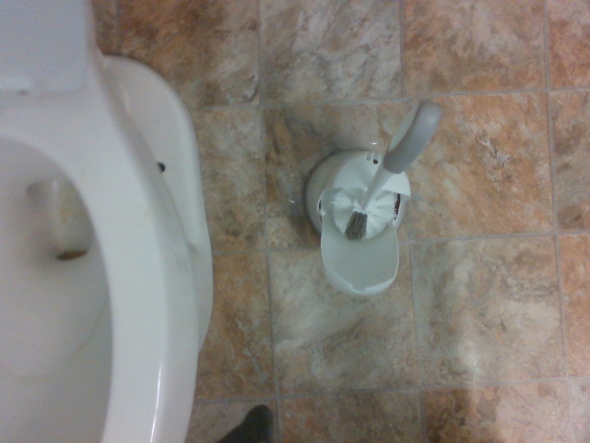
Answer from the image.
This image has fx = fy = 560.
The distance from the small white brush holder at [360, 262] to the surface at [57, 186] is 37.6 centimeters.
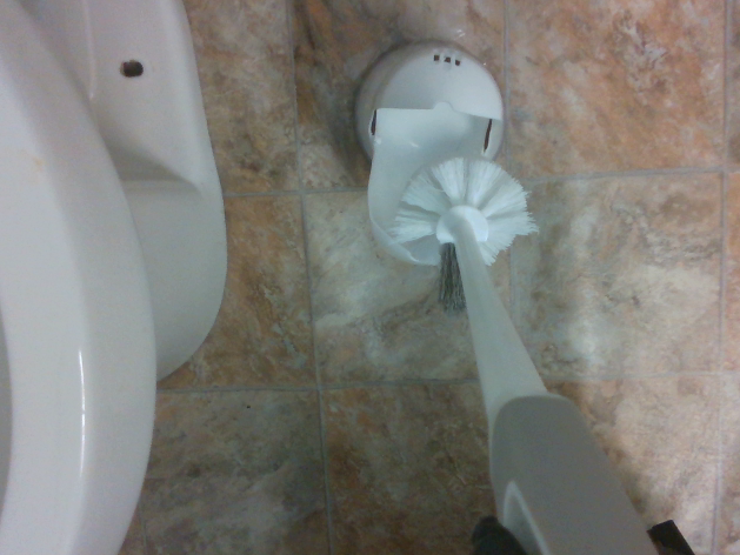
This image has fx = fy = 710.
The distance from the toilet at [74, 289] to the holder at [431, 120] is 32.1 centimeters.
